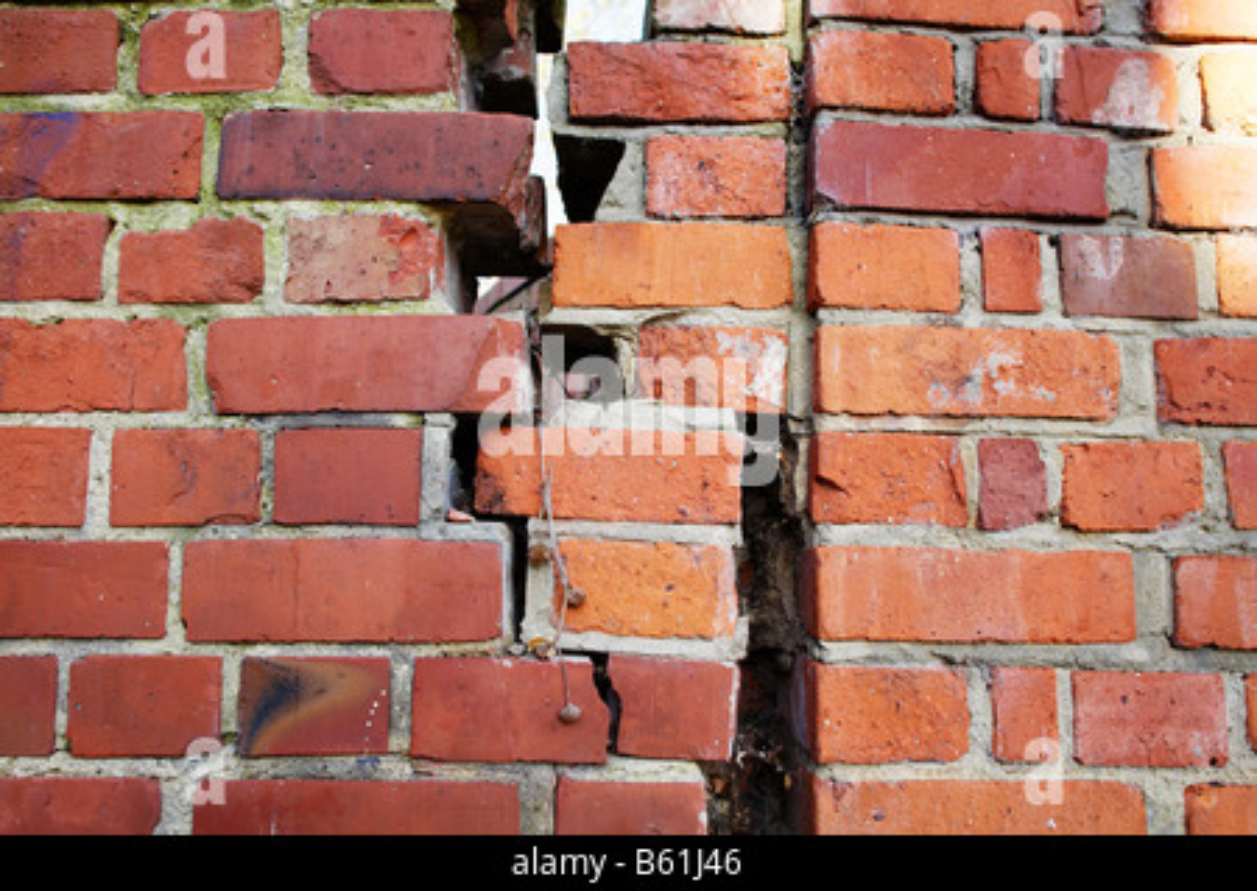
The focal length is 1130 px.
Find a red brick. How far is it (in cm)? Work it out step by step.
Pixel: (973, 808)
Endpoints: (808, 805), (1143, 811)
Span in pixels = sqrt((1143 - 808)**2 + (811 - 805)**2) = 335 px
True span ~ 22.0 cm
Depth = focal length * true span / span in pixels = 1130 * 22.0 / 335 = 74.2 cm
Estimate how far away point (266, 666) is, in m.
0.755
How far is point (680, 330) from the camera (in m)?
0.796
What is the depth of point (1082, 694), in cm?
75.6
